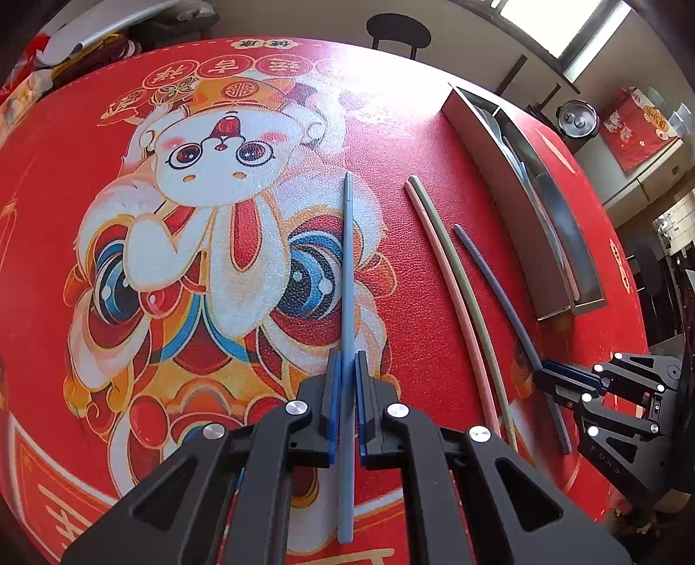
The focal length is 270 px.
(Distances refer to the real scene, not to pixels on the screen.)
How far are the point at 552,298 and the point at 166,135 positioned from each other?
0.333 metres

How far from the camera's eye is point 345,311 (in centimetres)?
14.0

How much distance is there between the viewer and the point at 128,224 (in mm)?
125

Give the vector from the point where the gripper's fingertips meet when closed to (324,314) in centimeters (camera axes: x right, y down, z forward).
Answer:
(-1.1, -2.2, 0.8)

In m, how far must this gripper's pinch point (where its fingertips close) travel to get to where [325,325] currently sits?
0.020

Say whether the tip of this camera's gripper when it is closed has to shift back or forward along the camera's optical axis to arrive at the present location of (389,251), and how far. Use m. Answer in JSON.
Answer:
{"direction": "forward", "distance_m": 0.033}

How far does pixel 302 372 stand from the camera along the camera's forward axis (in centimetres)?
12.5

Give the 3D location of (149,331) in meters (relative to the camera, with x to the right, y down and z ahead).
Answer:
(-0.102, 0.022, 0.110)

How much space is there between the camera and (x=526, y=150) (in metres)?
0.234

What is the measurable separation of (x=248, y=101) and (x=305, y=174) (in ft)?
0.378

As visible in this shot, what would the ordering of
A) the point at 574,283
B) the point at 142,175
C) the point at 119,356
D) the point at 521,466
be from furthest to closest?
the point at 574,283, the point at 142,175, the point at 119,356, the point at 521,466

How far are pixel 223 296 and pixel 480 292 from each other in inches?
6.45

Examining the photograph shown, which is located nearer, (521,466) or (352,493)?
(521,466)

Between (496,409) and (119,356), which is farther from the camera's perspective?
(496,409)

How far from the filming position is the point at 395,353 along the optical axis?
14.0cm

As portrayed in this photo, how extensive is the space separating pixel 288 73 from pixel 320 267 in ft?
0.812

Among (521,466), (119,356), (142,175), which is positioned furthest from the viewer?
(142,175)

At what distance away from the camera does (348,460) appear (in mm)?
111

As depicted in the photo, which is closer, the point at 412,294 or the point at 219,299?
the point at 219,299

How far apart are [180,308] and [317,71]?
294mm

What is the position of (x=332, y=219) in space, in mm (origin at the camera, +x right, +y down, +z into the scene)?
(-8, -43, 161)

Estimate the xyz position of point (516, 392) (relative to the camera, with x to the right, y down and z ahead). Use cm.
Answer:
(12.1, 7.3, 15.1)

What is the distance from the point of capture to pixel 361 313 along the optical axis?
144 millimetres

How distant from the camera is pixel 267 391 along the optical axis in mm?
117

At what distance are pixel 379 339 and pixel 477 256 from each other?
10.0 cm

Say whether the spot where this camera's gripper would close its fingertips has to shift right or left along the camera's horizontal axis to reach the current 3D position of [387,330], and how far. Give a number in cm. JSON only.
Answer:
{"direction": "right", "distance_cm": 2.3}

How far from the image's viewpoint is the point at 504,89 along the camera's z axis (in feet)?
3.053
